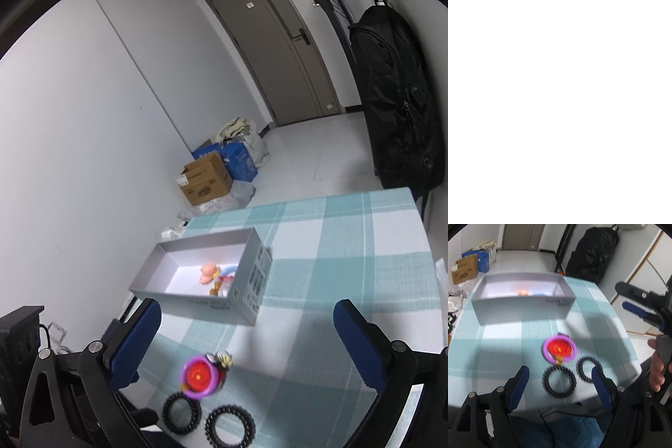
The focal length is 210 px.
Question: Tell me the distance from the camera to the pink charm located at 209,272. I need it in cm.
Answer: 29.6

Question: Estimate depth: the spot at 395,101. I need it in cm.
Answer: 23.7

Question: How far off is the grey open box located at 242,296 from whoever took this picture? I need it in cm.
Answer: 20.2

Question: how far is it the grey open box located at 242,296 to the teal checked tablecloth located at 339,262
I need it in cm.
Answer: 11.8

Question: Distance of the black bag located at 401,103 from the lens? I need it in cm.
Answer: 23.1

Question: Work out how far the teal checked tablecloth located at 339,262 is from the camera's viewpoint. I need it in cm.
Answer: 21.6

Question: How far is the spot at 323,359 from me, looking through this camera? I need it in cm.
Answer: 14.4

